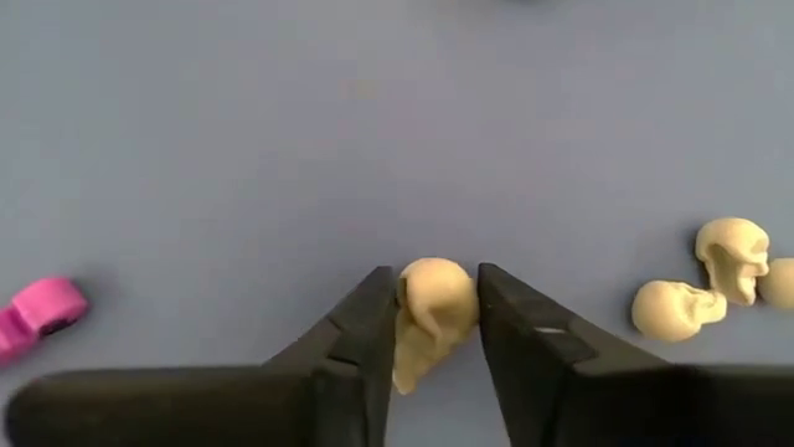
Q: Camera's view: is leftward or rightward the way to push the cream-white skull at x=732, y=243 so it ends up touching the cream skull at x=437, y=293?
A: leftward
Q: Reading the image from right to left, which do you come to first, the cream skull at x=437, y=293 or the cream-white skull at x=732, y=243?
A: the cream-white skull
